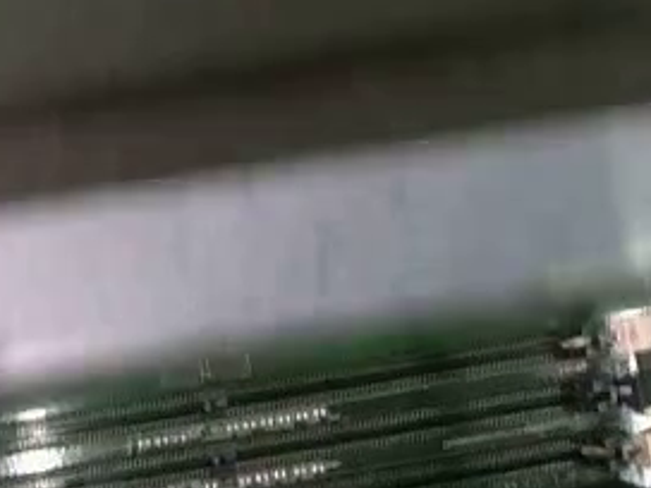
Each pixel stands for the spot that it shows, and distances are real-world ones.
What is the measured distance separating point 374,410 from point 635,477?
0.050 meters

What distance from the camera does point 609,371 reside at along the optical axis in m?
0.178

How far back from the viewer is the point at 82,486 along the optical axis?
0.181 meters

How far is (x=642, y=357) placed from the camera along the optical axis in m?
0.174

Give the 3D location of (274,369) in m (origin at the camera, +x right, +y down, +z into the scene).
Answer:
(-0.010, 0.024, 0.185)

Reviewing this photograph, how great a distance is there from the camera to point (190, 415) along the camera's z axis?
0.603 feet

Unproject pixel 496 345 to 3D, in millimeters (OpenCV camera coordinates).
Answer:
(34, 20, 187)

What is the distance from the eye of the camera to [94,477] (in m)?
0.182

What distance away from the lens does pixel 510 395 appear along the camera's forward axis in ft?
0.611

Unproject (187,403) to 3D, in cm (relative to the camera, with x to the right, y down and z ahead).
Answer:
(-2.7, 3.1, 18.4)

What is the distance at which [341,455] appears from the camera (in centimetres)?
18.4

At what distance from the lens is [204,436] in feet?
0.602

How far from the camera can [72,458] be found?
0.182 metres
